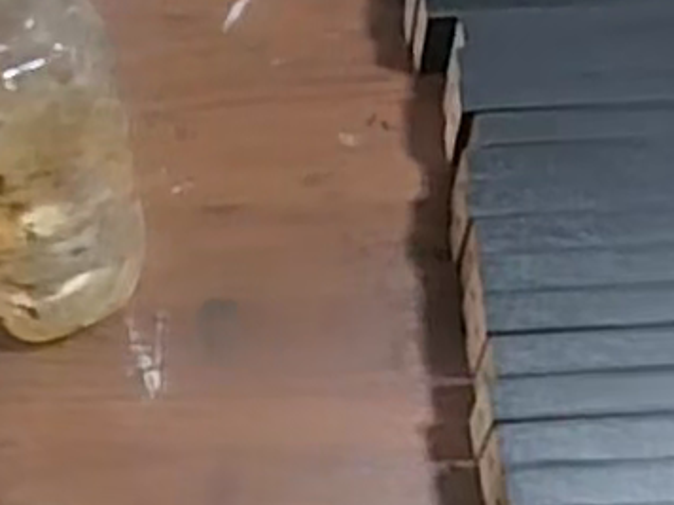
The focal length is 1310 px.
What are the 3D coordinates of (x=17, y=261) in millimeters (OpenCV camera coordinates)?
(-109, 4, 443)

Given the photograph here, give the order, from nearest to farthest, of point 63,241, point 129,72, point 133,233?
1. point 63,241
2. point 133,233
3. point 129,72

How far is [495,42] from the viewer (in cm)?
53.1

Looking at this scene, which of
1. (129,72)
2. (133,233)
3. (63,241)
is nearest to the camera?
(63,241)

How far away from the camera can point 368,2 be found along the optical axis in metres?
0.589

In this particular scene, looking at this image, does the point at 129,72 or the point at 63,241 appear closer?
the point at 63,241

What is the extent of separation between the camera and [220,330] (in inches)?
20.19

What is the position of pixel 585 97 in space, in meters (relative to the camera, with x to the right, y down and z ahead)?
(0.098, -0.061, 0.523)

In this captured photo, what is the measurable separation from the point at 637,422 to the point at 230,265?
6.51 inches

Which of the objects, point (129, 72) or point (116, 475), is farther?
point (129, 72)

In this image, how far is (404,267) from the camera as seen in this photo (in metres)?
0.529

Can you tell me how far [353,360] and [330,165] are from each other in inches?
3.45

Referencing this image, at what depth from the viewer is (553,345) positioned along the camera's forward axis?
47.6 centimetres

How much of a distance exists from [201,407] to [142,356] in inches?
1.23

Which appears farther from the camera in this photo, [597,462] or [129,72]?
[129,72]

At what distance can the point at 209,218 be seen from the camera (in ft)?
1.763

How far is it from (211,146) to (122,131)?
0.123m

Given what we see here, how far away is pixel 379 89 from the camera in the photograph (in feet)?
1.858

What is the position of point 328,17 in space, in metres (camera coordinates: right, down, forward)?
(-0.004, -0.105, 0.585)

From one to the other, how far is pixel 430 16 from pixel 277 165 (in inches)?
3.50

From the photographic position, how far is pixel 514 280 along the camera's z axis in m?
0.487

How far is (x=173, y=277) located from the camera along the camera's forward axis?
1.717 feet
